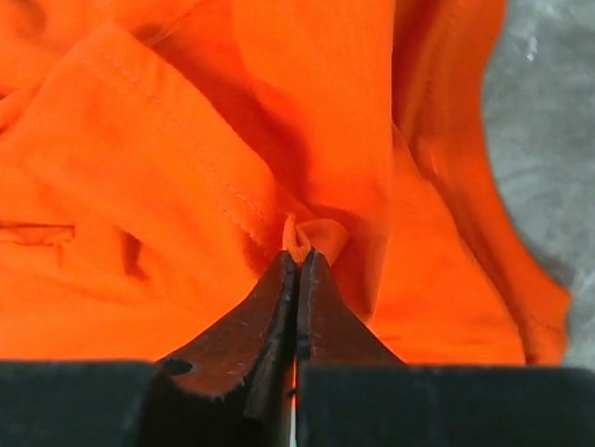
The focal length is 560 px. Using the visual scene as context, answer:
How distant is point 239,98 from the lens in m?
0.220

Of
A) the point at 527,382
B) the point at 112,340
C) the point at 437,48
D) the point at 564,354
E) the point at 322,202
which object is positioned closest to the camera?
the point at 527,382

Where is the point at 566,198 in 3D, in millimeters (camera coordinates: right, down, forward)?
(122, -11, 246)

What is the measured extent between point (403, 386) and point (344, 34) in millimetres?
159

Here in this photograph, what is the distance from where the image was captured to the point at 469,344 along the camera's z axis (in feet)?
0.849

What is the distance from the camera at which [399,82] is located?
22.3cm

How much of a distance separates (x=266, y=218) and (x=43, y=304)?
0.530 feet

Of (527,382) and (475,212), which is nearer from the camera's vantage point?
(527,382)

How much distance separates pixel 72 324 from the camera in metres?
0.292

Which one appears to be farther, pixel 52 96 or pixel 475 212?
pixel 475 212

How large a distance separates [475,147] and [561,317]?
9.2 centimetres

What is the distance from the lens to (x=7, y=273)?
11.13 inches

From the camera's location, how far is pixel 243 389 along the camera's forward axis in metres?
0.062

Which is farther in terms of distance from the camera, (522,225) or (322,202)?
(522,225)

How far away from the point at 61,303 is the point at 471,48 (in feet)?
0.756

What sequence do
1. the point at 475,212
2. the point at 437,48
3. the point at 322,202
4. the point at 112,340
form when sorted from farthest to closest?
the point at 112,340 → the point at 475,212 → the point at 437,48 → the point at 322,202

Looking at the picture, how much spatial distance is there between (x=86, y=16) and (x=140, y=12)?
0.027 m

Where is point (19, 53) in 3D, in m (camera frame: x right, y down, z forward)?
(-0.119, -0.073, 0.238)

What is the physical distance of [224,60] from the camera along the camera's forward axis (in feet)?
0.729

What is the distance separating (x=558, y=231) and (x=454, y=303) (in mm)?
59

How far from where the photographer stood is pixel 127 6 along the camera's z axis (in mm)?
221

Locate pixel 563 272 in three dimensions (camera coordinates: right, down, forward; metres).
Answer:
(0.126, 0.023, 0.259)

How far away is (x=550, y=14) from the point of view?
0.219m
